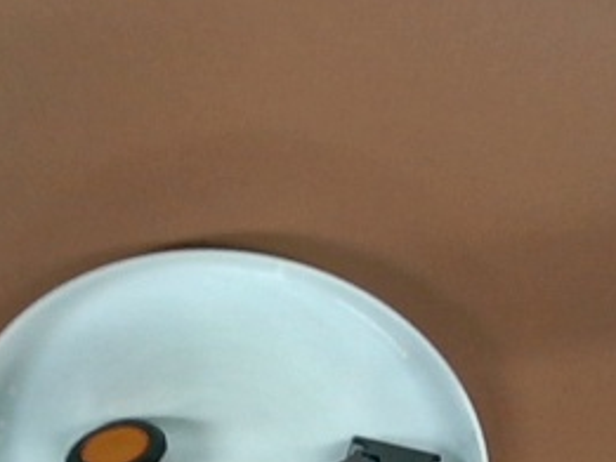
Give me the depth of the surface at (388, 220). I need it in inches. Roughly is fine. about 11 inches
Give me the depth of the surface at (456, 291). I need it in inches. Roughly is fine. about 12 inches
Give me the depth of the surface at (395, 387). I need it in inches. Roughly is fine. about 12 inches
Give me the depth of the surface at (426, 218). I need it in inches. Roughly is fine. about 11 inches
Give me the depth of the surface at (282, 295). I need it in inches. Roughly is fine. about 12 inches
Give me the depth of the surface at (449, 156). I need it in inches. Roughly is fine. about 11 inches
